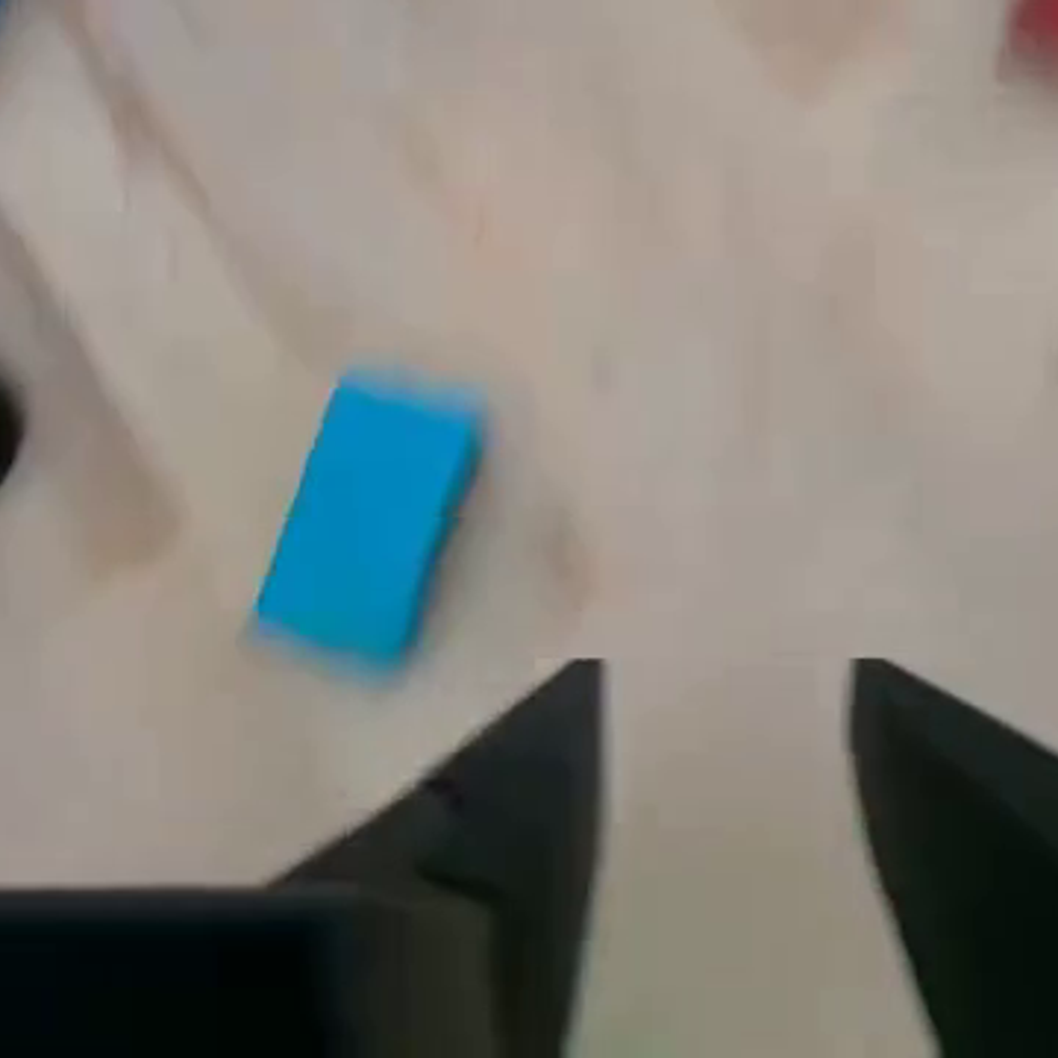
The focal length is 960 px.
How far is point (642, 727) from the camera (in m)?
0.218
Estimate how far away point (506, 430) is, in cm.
23.4
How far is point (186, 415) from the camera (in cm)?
24.2
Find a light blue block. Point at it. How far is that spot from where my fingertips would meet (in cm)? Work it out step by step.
Where the fingertips would meet: at (726, 695), depth ≈ 10.9 cm
Light blue block: at (371, 515), depth ≈ 21.5 cm
Ahead = object depth - fingertip depth = 21.5 - 10.9 = 10.6 cm
Right of the fingertips ≈ -7.0 cm
Down from the fingertips ≈ -2.3 cm
Distance = sqrt(ahead^2 + right^2 + down^2) = sqrt(10.6^2 + (-7.0)^2 + (-2.3)^2) = 12.9 cm
